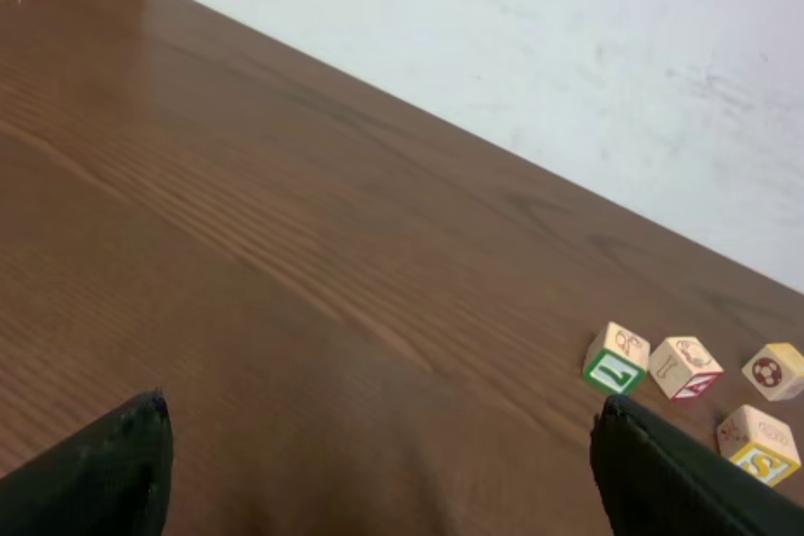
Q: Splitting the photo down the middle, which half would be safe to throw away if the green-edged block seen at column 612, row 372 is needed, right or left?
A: Left.
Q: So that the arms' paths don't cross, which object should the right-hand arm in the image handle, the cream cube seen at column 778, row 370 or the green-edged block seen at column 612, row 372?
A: The cream cube.
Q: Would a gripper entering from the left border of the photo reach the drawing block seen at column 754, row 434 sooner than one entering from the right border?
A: No.
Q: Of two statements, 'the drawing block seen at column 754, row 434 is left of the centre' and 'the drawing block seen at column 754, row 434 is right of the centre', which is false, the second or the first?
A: The first.
